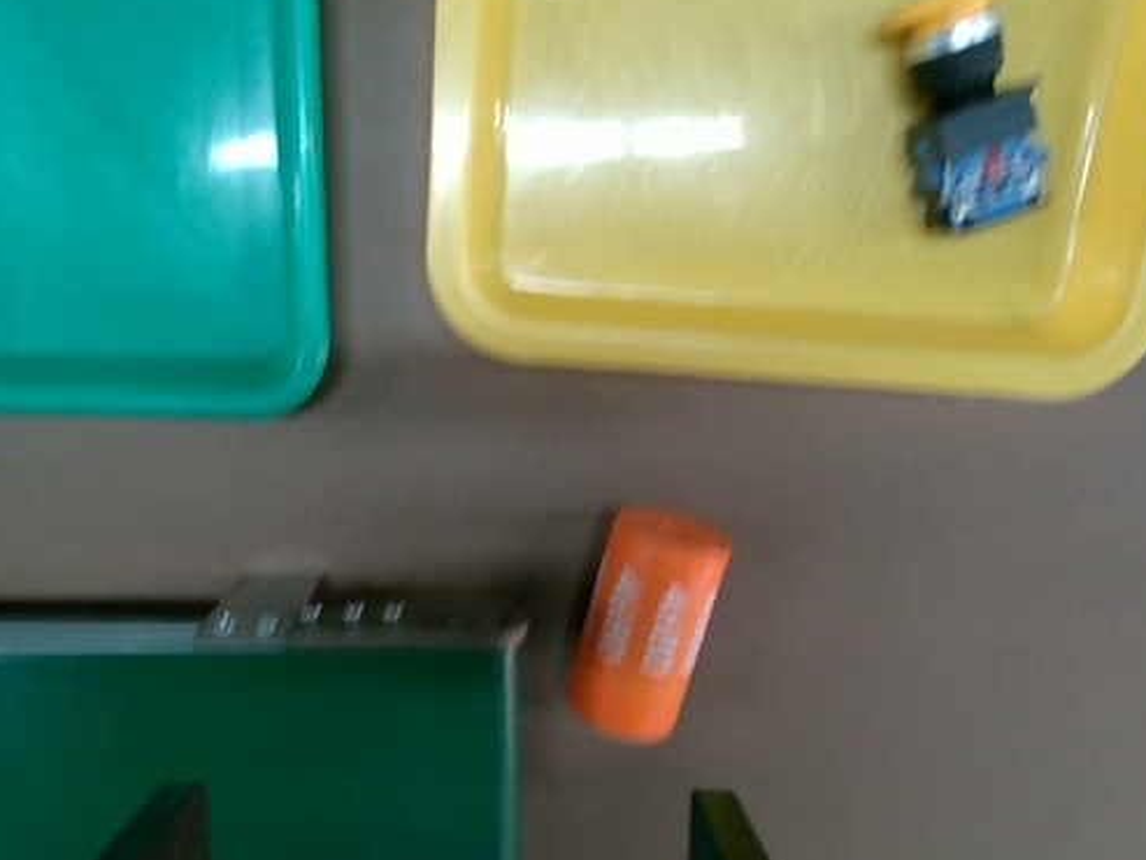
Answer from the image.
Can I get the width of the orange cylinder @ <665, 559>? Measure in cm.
roughly 4.3 centimetres
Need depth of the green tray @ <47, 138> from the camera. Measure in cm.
Estimated at 33.1 centimetres.
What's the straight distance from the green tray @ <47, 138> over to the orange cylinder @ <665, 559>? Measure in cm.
Best guess: 27.7 centimetres.
